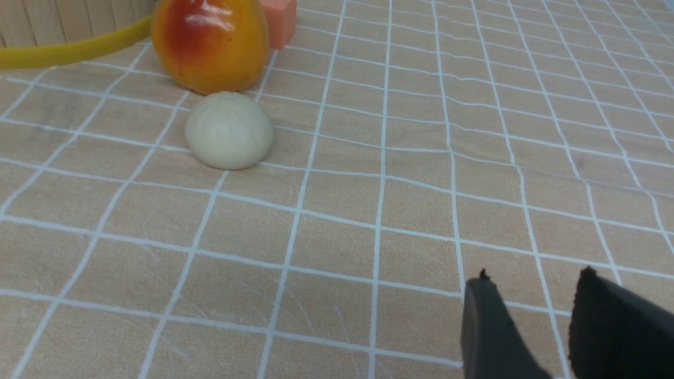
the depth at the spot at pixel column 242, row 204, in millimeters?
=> 278
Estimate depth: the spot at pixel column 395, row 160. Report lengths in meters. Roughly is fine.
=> 0.33
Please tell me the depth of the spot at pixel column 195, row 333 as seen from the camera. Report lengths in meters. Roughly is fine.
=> 0.22
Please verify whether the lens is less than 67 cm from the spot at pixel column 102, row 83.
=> yes
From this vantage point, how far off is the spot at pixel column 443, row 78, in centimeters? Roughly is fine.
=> 42
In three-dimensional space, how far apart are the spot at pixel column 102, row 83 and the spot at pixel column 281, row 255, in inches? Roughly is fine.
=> 8
